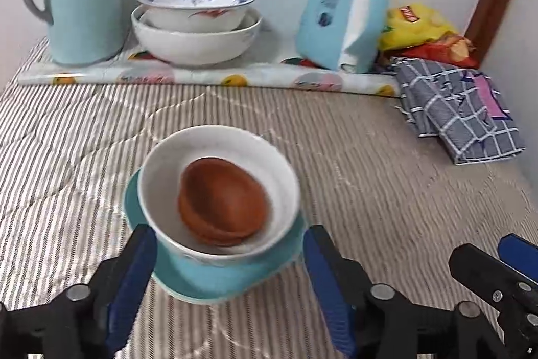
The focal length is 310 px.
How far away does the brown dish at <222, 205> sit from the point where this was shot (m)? 0.255 m
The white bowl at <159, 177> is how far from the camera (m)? 0.241 m
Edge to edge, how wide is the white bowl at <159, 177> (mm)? 122 mm
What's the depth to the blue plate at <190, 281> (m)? 0.237 m
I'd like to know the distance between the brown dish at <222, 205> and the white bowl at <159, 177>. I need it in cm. 5.6 cm
